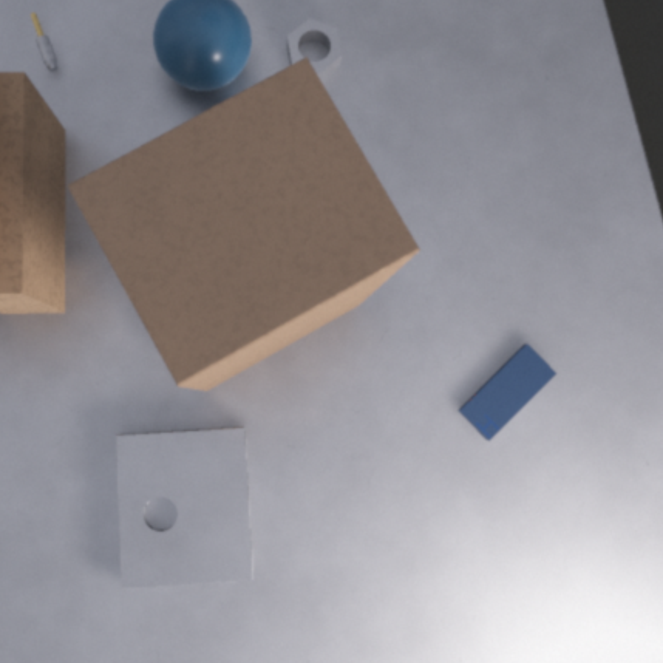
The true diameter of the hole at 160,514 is 0.020 meters.
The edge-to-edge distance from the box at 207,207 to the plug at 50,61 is 0.137 meters.
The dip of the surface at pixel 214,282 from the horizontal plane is 0°.
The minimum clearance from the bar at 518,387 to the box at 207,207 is 0.090 meters.
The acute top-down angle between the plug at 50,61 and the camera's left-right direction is 69°.
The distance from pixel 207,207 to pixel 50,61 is 0.272 meters.
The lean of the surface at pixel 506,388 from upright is 90°.
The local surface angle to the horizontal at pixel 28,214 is 88°.
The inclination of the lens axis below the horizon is 83°.
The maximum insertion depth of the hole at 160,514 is 0.008 meters.
